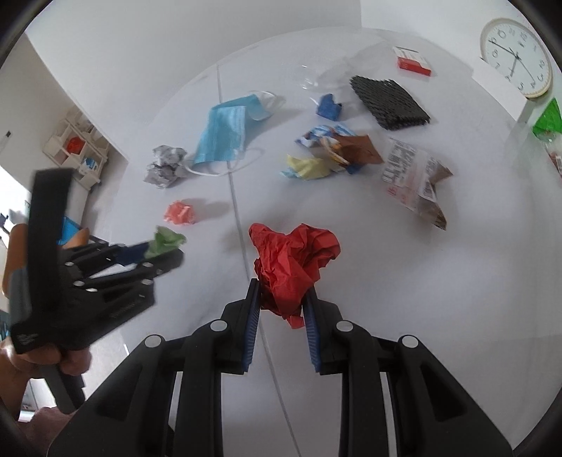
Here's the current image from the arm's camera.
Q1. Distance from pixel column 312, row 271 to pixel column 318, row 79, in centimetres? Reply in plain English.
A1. The estimated distance from pixel column 312, row 271 to pixel column 318, row 79 is 40.5cm.

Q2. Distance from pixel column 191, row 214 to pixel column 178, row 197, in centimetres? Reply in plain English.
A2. The estimated distance from pixel column 191, row 214 to pixel column 178, row 197 is 5.9cm.

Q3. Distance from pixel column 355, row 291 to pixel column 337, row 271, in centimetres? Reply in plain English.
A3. The estimated distance from pixel column 355, row 291 to pixel column 337, row 271 is 2.7cm.

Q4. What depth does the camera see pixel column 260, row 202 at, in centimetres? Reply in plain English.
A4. The range from the camera to pixel column 260, row 202 is 25.8cm.

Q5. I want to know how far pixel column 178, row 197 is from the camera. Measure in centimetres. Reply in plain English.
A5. In camera coordinates, pixel column 178, row 197 has a depth of 29.0cm.

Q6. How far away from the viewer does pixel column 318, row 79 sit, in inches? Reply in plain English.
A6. Measured from the camera, pixel column 318, row 79 is 13.9in away.

